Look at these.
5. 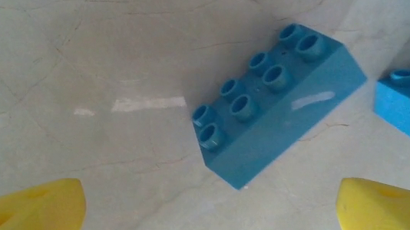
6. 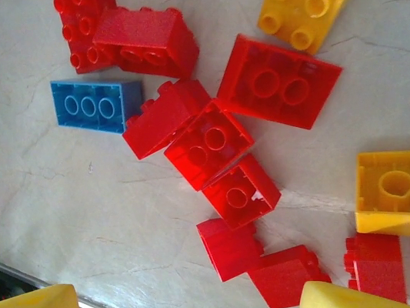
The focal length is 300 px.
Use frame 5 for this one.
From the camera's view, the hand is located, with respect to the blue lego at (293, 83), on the left.
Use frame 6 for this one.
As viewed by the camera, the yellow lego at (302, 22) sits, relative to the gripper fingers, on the right.
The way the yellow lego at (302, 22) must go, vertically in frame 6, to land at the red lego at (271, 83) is down.
